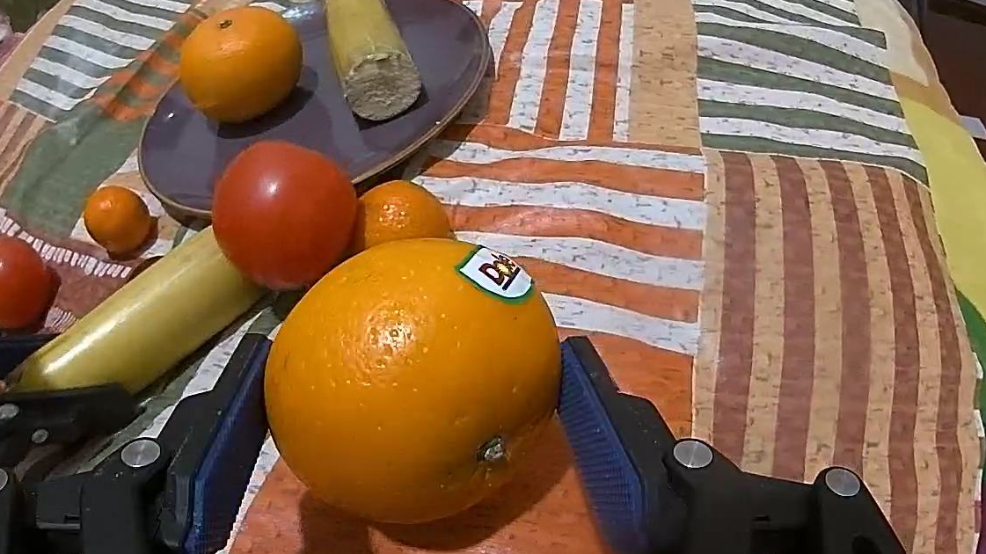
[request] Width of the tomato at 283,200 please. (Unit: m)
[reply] 0.047
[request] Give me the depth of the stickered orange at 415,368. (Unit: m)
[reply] 0.091
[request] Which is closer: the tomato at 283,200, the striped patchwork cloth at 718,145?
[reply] tomato
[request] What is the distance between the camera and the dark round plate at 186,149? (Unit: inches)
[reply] 10.8
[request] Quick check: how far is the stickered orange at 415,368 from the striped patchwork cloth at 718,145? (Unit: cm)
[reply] 18.5
